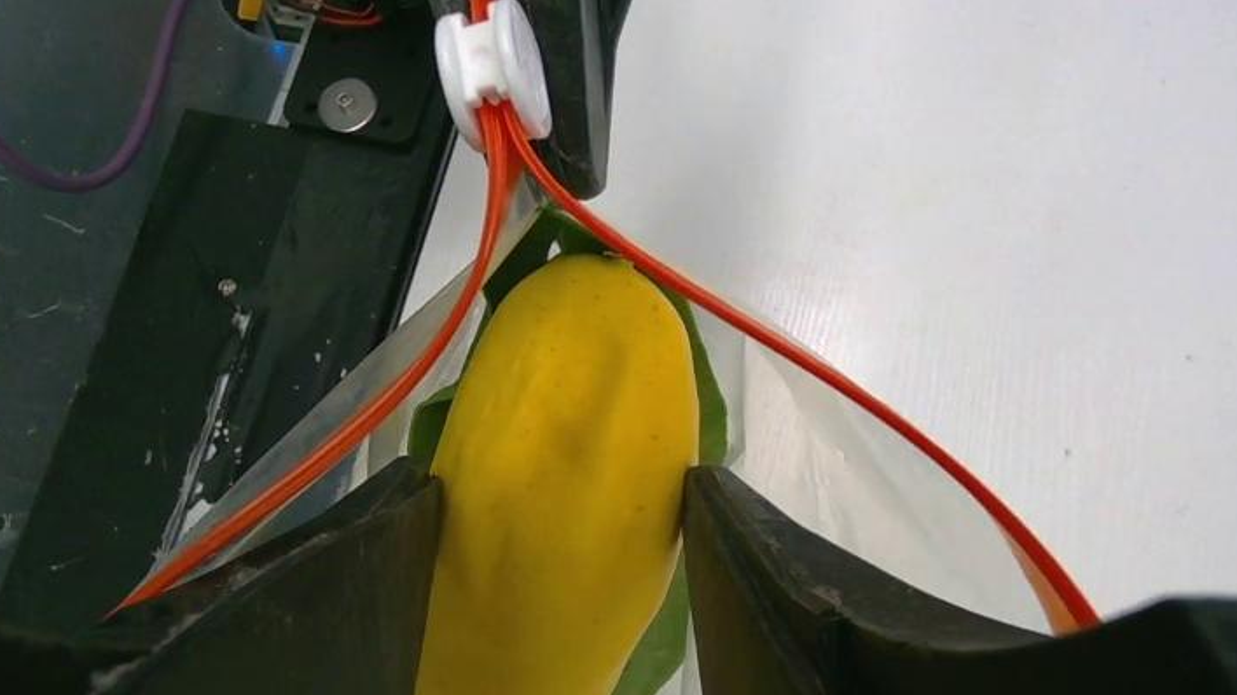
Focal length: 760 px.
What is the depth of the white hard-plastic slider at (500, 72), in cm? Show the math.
Physical span ≈ 1.4 cm
Endpoints: (442, 87), (541, 63)
Apparent span = sqrt((541 - 442)^2 + (87 - 63)^2) = 102 px
Distance from the camera = focal length * physical span / apparent span = 760 * 1.4 / 102 = 10.4 cm
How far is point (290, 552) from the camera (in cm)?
8.9
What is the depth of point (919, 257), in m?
0.343
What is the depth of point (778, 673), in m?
0.084
